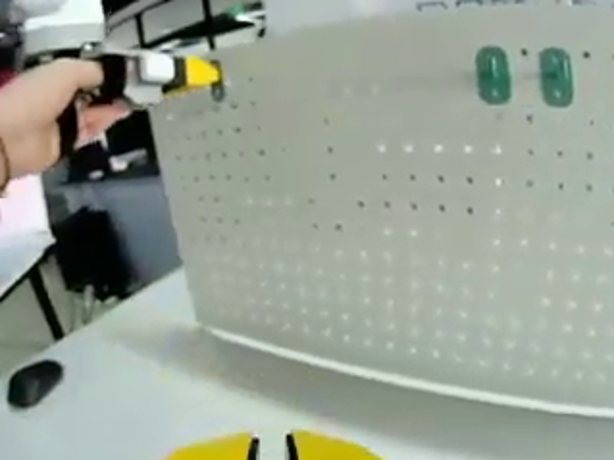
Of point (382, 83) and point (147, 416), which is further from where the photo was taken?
point (147, 416)

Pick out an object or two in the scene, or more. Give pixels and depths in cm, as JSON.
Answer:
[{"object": "white perforated mounting plate", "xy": [497, 230], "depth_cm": 32.0}, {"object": "black mouse", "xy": [33, 383], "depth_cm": 43.1}]

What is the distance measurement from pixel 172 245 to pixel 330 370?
2.01 metres

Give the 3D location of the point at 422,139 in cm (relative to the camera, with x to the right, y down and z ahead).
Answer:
(9.7, -7.5, 32.6)

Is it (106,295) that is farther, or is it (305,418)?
(106,295)

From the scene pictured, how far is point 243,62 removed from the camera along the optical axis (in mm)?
384

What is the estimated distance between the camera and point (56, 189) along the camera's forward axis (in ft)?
8.88

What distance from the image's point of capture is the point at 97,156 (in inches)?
104.57

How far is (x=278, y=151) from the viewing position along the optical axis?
15.79 inches

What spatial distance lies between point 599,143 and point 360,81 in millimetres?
206

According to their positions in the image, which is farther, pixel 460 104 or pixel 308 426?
pixel 308 426

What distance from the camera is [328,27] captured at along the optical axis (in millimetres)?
329

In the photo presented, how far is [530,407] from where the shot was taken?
34.7 cm

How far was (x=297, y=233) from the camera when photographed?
0.43 metres

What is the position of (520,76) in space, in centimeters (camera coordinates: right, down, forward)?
(16.5, -11.8, 26.6)

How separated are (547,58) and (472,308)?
22.8cm

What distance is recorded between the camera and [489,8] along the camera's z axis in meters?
0.26

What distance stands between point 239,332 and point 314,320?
13.0 cm
